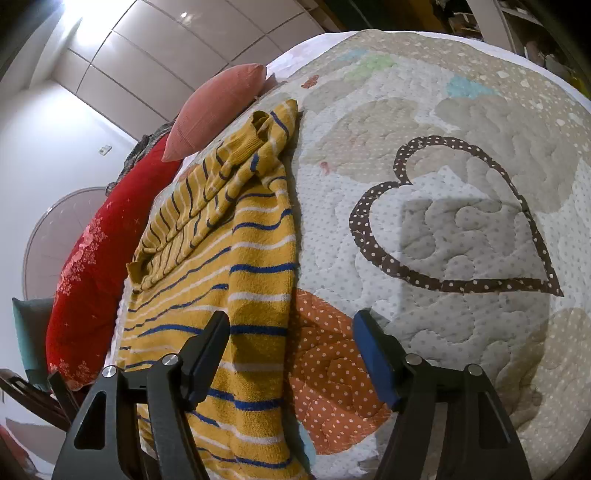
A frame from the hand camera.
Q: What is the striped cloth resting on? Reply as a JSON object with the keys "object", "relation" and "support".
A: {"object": "striped cloth", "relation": "on", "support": "quilted bedspread"}
Q: Say which is nearer to the lens: pixel x=410, y=200 or pixel x=358, y=216.
A: Pixel x=410, y=200
Q: depth from camera for pixel x=252, y=402
(Unit: inches)
A: 4.0 in
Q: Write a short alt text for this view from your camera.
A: Gripper above a yellow striped garment on a bed
Q: How far away from the viewer does the quilt @ x=461, y=240 sit, in inches?
A: 3.3 in
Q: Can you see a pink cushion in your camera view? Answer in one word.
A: Yes
Q: the depth at pixel x=296, y=193, in inches?
A: 7.4 in
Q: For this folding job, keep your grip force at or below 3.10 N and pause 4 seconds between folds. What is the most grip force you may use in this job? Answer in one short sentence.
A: The grip force may be at most 3.10 N.
